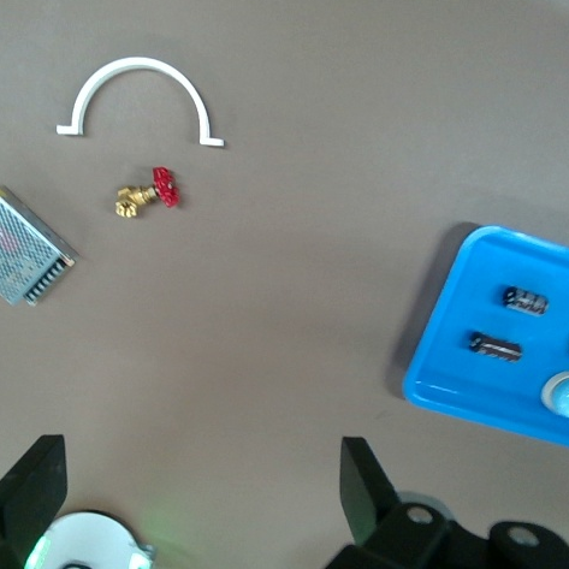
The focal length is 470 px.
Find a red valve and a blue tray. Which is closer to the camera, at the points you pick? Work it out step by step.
Red valve: at (165, 187), depth ≈ 55.7 cm
Blue tray: at (454, 381), depth ≈ 67.2 cm
Comparison: 55.7 < 67.2
Answer: red valve
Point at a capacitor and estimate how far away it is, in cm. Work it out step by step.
Pixel: (486, 345)
Opposite edges: (471, 340), (521, 356)
Size in the image = √((521 − 471)² + (356 − 340)²) = 52 px
Real size ≈ 7.2 cm
Depth = focal length × real size / size in the image = 470 × 7.2 / 52 = 65.1 cm
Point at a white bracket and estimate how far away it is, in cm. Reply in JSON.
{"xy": [125, 64], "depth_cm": 54.8}
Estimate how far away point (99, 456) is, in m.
0.699
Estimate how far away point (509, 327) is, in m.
0.653
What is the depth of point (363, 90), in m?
0.572
